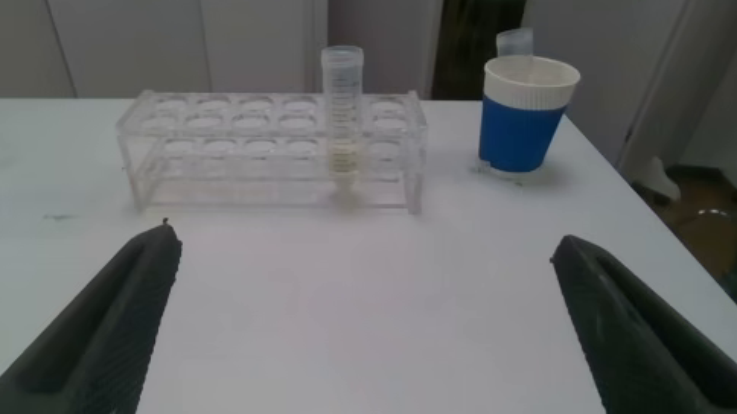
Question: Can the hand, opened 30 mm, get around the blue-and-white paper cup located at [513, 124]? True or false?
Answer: false

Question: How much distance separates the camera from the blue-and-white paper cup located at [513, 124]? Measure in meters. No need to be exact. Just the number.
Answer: 0.42

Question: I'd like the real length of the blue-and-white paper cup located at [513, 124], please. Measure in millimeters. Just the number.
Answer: 101

